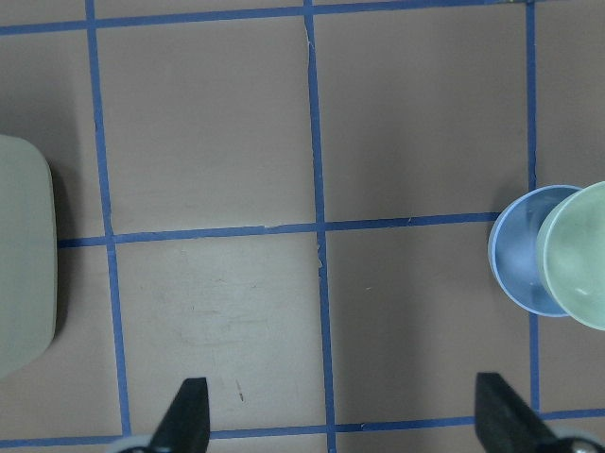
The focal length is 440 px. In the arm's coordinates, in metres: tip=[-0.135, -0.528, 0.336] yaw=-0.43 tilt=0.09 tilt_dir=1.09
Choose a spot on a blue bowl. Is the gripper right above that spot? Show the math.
Blue bowl: at (511, 247)
Where the gripper would land: (317, 270)
Gap right in the picture ~ 0.217 m
Gap up in the picture ~ 0.023 m
Picture right, in the arm's axes = (cos(yaw), sin(yaw)) = (cos(-0.43), sin(-0.43)) = (0.909, -0.417)
Picture up, in the arm's axes = (-sin(yaw), cos(yaw)) = (0.417, 0.909)
Move = gap right * picture right + gap up * picture up = 0.217 * (0.909, -0.417) + 0.023 * (0.417, 0.909) = (0.207, -0.070) m
Goal = tip + move = (-0.135, -0.528) + (0.207, -0.070) = (0.072, -0.598) m
Length of the move = sqrt(0.207**2 + (-0.070)**2) = 0.219 m
Lined up (within 0.02 m)? 0.219 >= 0.02, so no
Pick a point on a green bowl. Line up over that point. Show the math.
Green bowl: at (570, 244)
Where the gripper would land: (317, 270)
Gap right in the picture ~ 0.273 m
Gap up in the picture ~ 0.025 m
Picture right, in the arm's axes = (cos(yaw), sin(yaw)) = (cos(-0.43), sin(-0.43)) = (0.909, -0.417)
Picture up, in the arm's axes = (-sin(yaw), cos(yaw)) = (0.417, 0.909)
Move = gap right * picture right + gap up * picture up = 0.273 * (0.909, -0.417) + 0.025 * (0.417, 0.909) = (0.259, -0.091) m
Goal = tip + move = (-0.135, -0.528) + (0.259, -0.091) = (0.124, -0.619) m
Length of the move = sqrt(0.259**2 + (-0.091)**2) = 0.275 m
Already lined up (within 0.02 m)? 0.275 >= 0.02, so no
